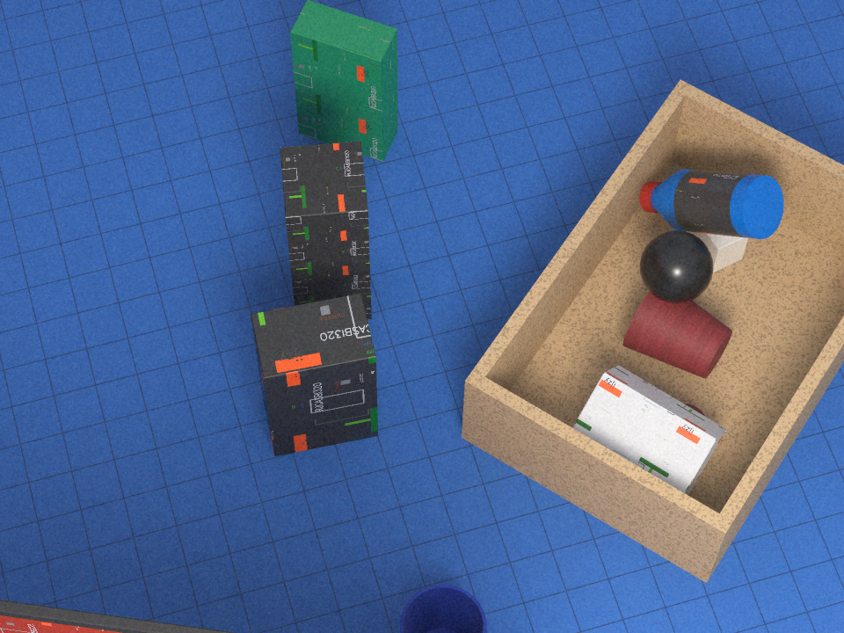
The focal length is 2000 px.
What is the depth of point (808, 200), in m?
1.91
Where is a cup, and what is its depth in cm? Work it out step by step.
Pixel: (678, 335)
Edges: (634, 314), (723, 349)
Size in pixels = sqrt((723 - 634)^2 + (349 - 314)^2) = 96 px
Physical size: about 8.7 cm
Distance from the camera = focal length * physical size / size in pixels = 2000 * 8.7 / 96 = 181.2 cm
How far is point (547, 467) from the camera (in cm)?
179.4
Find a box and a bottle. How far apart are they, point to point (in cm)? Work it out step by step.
Box: at (649, 428), depth: about 175.5 cm
Bottle: at (716, 202), depth: about 182.3 cm
Offset across the image: about 21.3 cm
Depth offset = 182.3 - 175.5 = 6.8 cm
Total distance = sqrt(offset across the image^2 + depth offset^2) = sqrt(21.3^2 + 6.8^2) = 22.4 cm
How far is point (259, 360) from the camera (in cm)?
171.5
